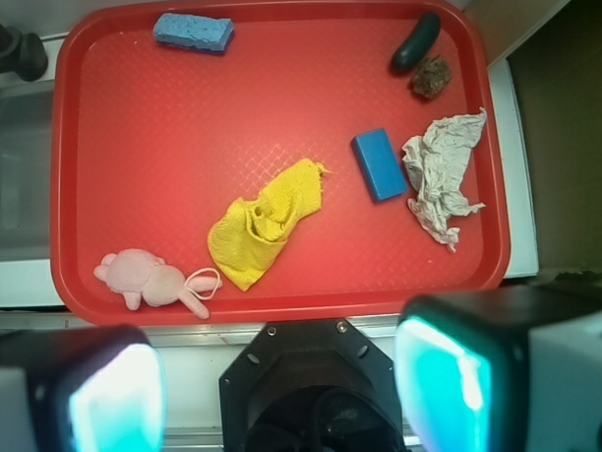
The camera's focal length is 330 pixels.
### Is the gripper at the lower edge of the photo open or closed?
The gripper is open, with its two fingers set well apart.

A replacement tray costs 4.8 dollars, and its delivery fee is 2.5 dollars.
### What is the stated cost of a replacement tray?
The stated cost of a replacement tray is 4.8 dollars.

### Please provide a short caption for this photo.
A robot gripper is positioned at a red tray holding a pink plush toy and several other small items.

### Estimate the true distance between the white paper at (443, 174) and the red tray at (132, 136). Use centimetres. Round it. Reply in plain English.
The red tray at (132, 136) lies at a distance from the white paper at (443, 174) of about 30 cm.

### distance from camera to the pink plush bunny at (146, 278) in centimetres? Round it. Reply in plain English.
The image puts the pink plush bunny at (146, 278) at a depth of 27 cm.

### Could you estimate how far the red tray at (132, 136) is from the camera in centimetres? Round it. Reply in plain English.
The image puts the red tray at (132, 136) at a depth of 30 cm.

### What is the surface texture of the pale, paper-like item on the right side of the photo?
Crumpled and wrinkled

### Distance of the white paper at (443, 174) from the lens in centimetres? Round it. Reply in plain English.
The white paper at (443, 174) lies at roughly 31 cm from the camera.

